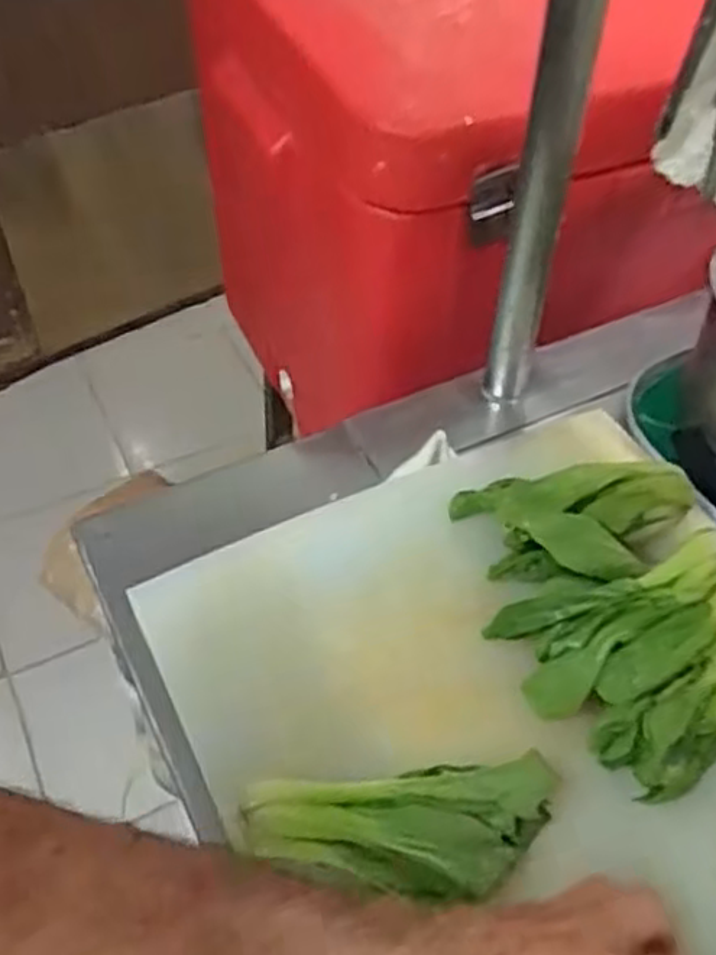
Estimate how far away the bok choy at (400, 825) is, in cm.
45.0
